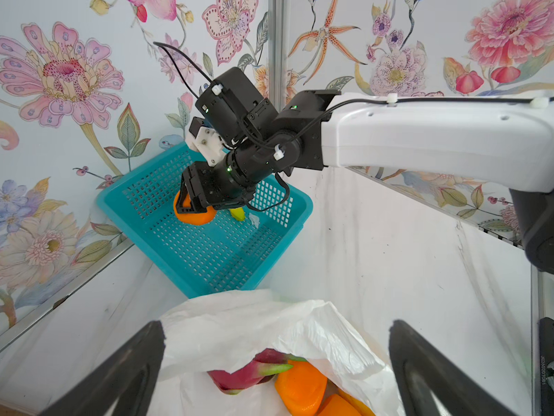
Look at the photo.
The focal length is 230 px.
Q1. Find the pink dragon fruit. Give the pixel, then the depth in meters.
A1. (253, 371), 0.305 m

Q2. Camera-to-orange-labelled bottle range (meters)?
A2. I can't find the orange-labelled bottle in this picture.

